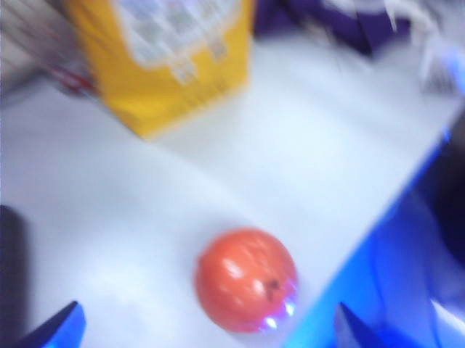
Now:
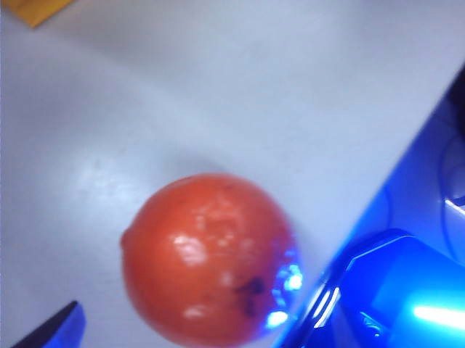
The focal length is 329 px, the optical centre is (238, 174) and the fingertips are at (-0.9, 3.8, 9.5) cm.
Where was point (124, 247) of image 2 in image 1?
[201, 261]
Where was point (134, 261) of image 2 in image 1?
[207, 270]
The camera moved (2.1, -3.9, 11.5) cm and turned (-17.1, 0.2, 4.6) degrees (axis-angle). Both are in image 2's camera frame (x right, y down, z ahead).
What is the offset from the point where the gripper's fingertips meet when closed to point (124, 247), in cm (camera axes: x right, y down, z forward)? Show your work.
Same point in image 1: (201, 261)
Lens distortion: small
Corrected for the turn = (201, 261) rotated by (17.1, -0.2, -4.6) degrees = (204, 164)
Disparity in y = 164 - 247 = -83 px
Pixels from centre = 164 - 174 = -10 px
Depth = (focal length * move down - pixels from centre * move ahead) / disparity = (329 * (-3.9) - (-10) * 11.5) / (-83) = (-1283.1 - (-115)) / (-83) = -1168.1 / (-83) = 14.1 cm
Right of the camera = (x - centre x) * depth / focal length = (124 - 238) * 14.1 / 329 = -4.9 cm
Down from the camera = (y - centre y) * depth / focal length = (247 - 174) * 14.1 / 329 = 3.1 cm
Offset = (right, down, depth) - fingertips = (-4.9, 3.1, 14.1) - (-0.9, 3.8, 9.5) = (-4.0, -0.7, 4.6) cm
Between the fingers? no
